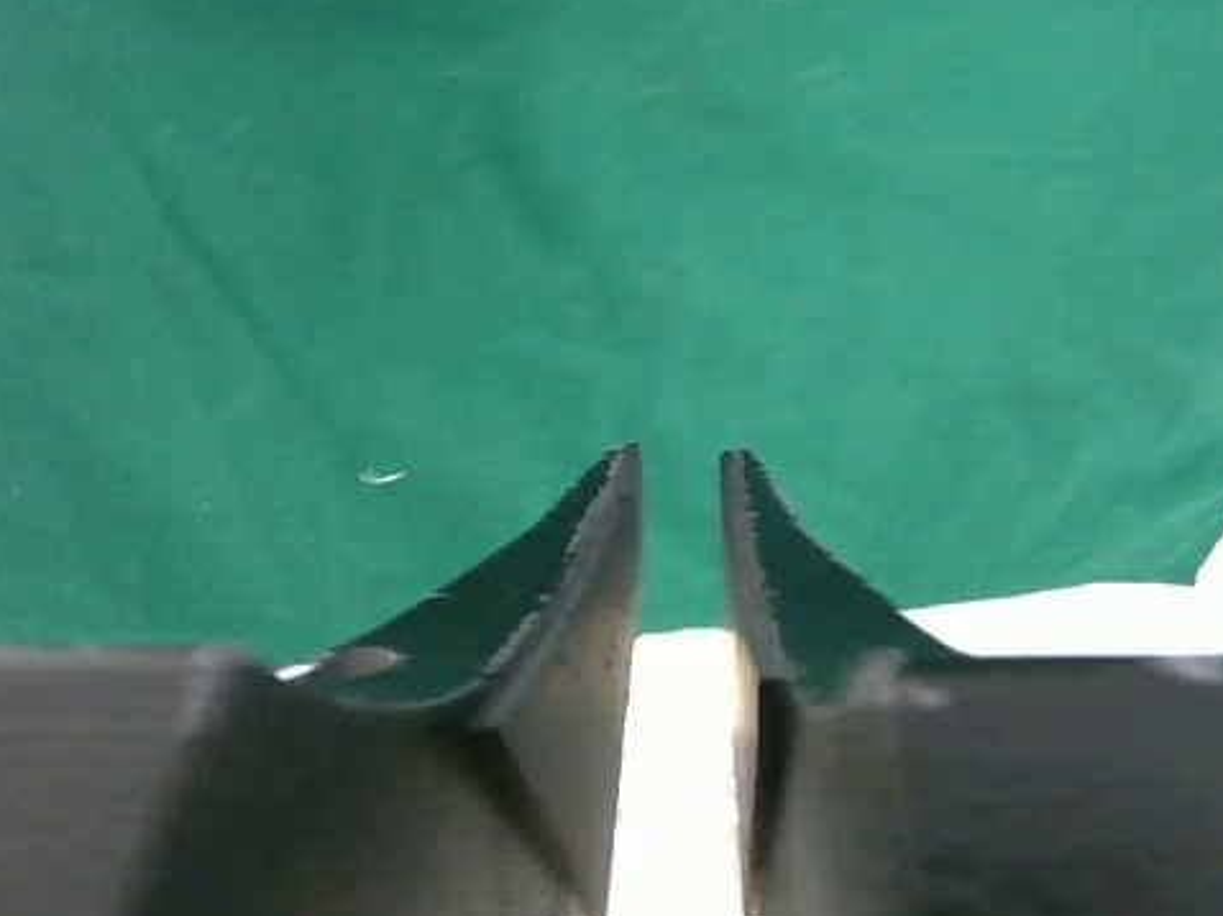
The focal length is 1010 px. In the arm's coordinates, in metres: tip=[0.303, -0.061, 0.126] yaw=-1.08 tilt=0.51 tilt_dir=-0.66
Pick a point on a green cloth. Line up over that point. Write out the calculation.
Green cloth: at (459, 106)
Going straight down, the gripper lands at: (491, 165)
Error right in the picture ≈ -0.005 m
Error up in the picture ≈ 0.015 m
Picture right, in the arm's axes = (cos(yaw), sin(yaw)) = (cos(-1.08), sin(-1.08)) = (0.471, -0.882)
Picture up, in the arm's axes = (-sin(yaw), cos(yaw)) = (0.882, 0.471)
Move = error right × picture right + error up × picture up = -0.005 × (0.471, -0.882) + 0.015 × (0.882, 0.471) = (0.011, 0.011) m
Target = tip + move = (0.303, -0.061) + (0.011, 0.011) = (0.314, -0.050) m
Length of the move = √(0.011² + 0.011²) = 0.016 m
Lined up to begin with (within 0.02 m)? 0.016 < 0.02, so yes
